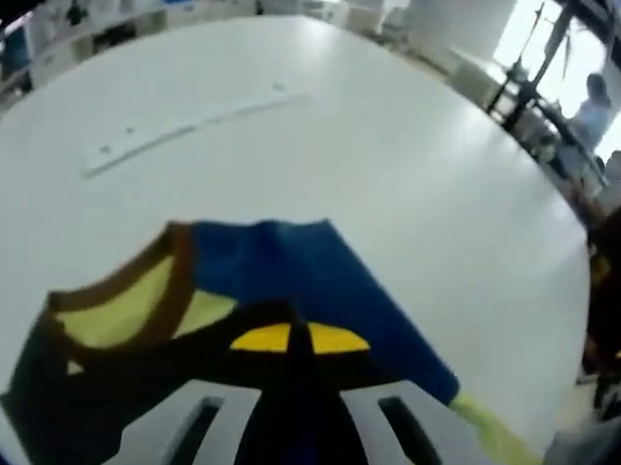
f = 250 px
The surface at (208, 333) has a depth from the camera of 12.2 centimetres.
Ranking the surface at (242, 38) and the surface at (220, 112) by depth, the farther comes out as the surface at (242, 38).
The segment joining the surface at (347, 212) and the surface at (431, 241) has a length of 8.0 centimetres.
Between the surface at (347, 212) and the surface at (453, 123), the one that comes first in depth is the surface at (347, 212).
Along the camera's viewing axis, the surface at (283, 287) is 14.8 centimetres out.
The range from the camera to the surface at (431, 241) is 19.7 centimetres.
